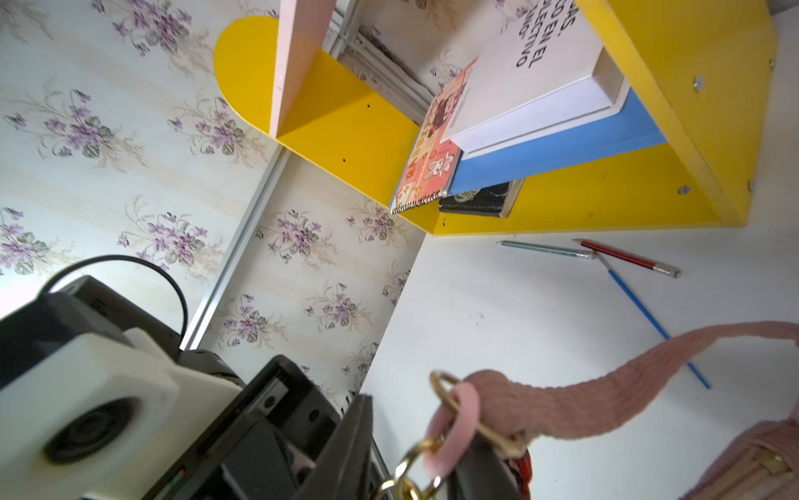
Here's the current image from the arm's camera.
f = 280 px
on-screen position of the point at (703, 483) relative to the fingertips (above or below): below
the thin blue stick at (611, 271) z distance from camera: 0.322 m
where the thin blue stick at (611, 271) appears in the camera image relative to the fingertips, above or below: above
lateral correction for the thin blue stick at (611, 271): right
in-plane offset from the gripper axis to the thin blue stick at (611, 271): 0.239 m to the right / 0.079 m down
